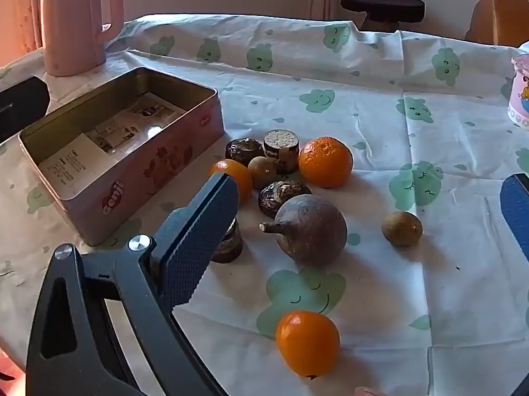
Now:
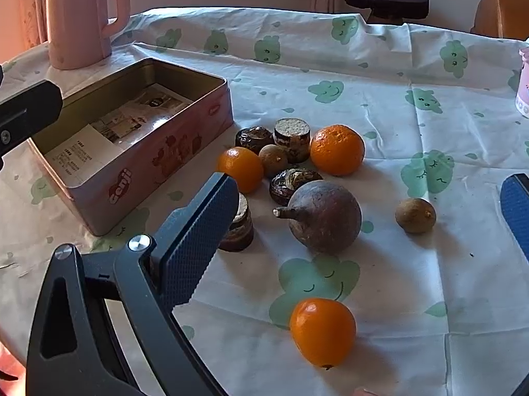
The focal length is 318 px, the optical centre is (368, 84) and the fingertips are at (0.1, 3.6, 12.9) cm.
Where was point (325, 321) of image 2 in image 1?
[309, 334]
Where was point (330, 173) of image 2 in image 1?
[318, 185]
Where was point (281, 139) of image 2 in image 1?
[270, 152]
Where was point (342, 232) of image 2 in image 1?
[328, 246]
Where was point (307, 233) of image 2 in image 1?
[293, 247]
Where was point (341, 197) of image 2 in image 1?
[327, 212]
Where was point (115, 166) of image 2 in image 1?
[108, 177]
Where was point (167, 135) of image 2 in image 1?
[159, 146]
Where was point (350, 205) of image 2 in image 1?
[335, 220]
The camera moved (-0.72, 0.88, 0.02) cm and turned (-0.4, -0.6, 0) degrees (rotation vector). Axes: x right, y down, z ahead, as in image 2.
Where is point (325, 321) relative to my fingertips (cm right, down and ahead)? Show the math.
Match in image 1: (309, 334)
Lens distortion: too large to triangulate
Depth ~ 11.9 cm
Right of the camera ~ -2.0 cm
Down from the camera ~ 11.3 cm
Offset = (right, down, depth) - fingertips = (-2.0, 11.3, 11.9) - (0.1, 3.6, 12.9) = (-2.1, 7.7, -1.0) cm
If I closed now, would that point be between the fingertips? no
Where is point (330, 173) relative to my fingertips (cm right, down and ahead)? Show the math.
Match in image 1: (318, 185)
Lens distortion: small
Corrected for the turn = (318, 185) rotated by (0.4, 0.6, 0) degrees = (322, 182)
Shift in y = 182 - 173 = 9 px, too small to triangulate
Depth ~ 25.6 cm
Right of the camera ~ -3.2 cm
Down from the camera ~ 7.5 cm
Offset = (right, down, depth) - fingertips = (-3.2, 7.5, 25.6) - (0.1, 3.6, 12.9) = (-3.3, 3.9, 12.7) cm
If I closed now, would that point be between the fingertips? no
